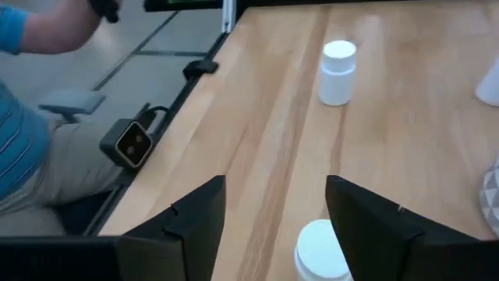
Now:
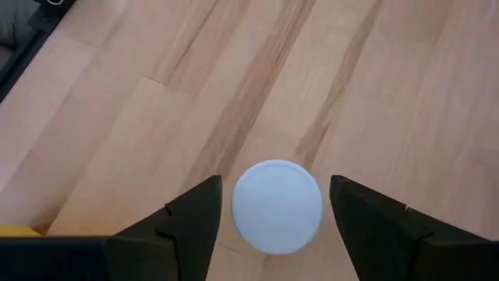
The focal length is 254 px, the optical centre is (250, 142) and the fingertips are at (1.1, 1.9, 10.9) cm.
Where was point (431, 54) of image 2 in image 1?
[385, 148]
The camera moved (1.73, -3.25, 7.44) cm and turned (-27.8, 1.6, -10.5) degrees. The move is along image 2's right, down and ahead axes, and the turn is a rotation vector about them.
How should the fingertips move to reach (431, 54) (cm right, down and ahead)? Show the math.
Same point in image 1: (385, 148)
Lens distortion: small
Corrected for the turn = (385, 148) rotated by (27.8, -1.6, 10.5) degrees = (396, 45)
Parallax in x = 396 - 431 = -35 px
Pixels from centre = 396 - 250 = 146 px
Depth = (focal length * move right - pixels from centre * move ahead) / parallax = (254 * 1.73 - 146 * 7.44) / (-35) = (439.42 - 1086.24) / (-35) = -646.82 / (-35) = 18.5 cm
Right of the camera ~ 13.3 cm
Down from the camera ~ -6.5 cm
Offset = (right, down, depth) - fingertips = (13.3, -6.5, 18.5) - (1.1, 1.9, 10.9) = (12.2, -8.4, 7.6) cm
Would the fingertips close on that exact spot? no
